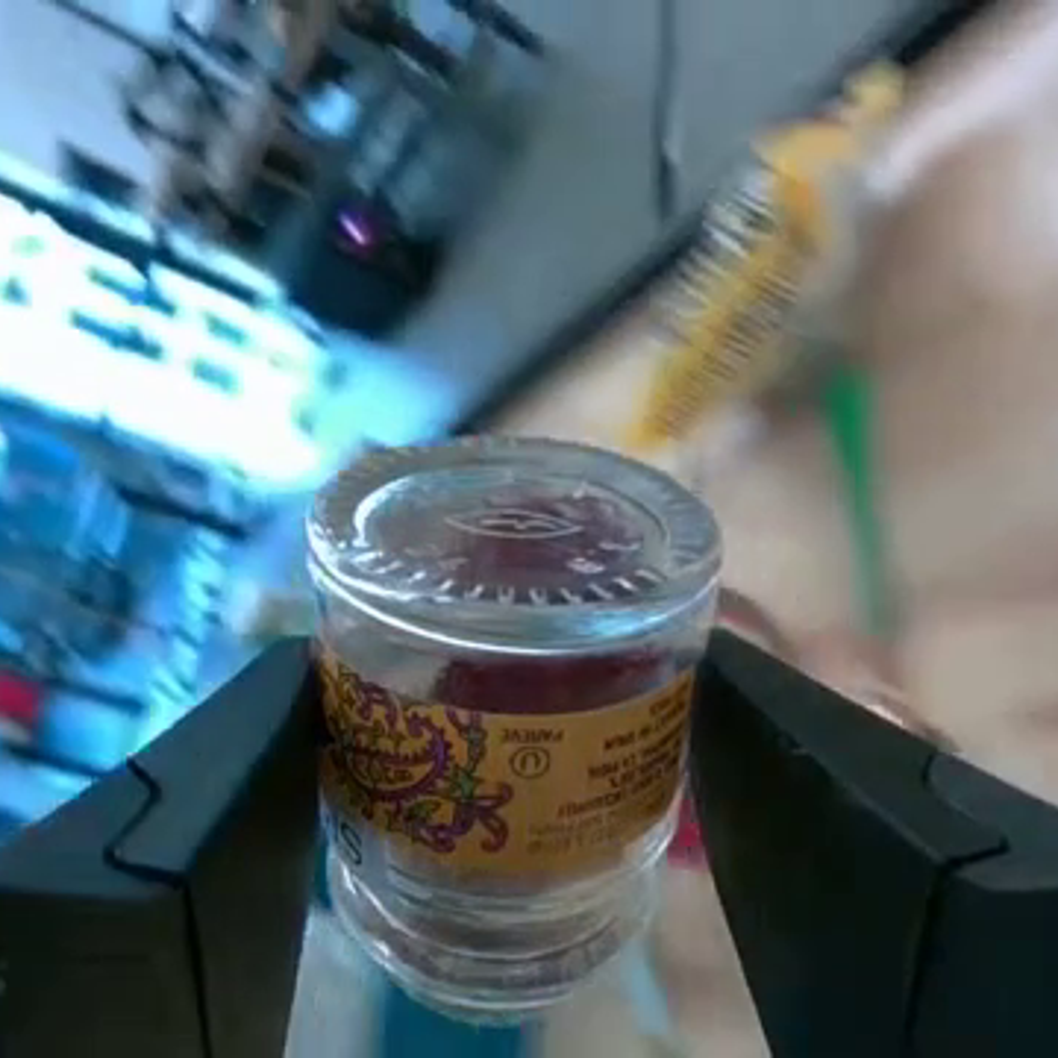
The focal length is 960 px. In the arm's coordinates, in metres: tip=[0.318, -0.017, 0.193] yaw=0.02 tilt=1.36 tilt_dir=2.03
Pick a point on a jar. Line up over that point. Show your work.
Jar: at (506, 721)
Going straight down, the gripper lands: right of the picture
Error right in the picture ≈ 0.017 m (measured parallel to the ground, though from here the point appears left of the landing spot)
Error up in the picture ≈ -0.016 m
Picture right, in the arm's axes = (cos(yaw), sin(yaw)) = (cos(0.02), sin(0.02)) = (1.000, 0.020)
Picture up, in the arm's axes = (-sin(yaw), cos(yaw)) = (-0.020, 1.000)
Move = error right × picture right + error up × picture up = 0.017 × (1.000, 0.020) + (-0.016) × (-0.020, 1.000) = (0.017, -0.016) m
New position = tip + move = (0.318, -0.017) + (0.017, -0.016) = (0.335, -0.033) m
Length of the move = √(0.017² + (-0.016)²) = 0.023 m
Lined up before the move (within 0.02 m)? 0.023 ≥ 0.02, so no
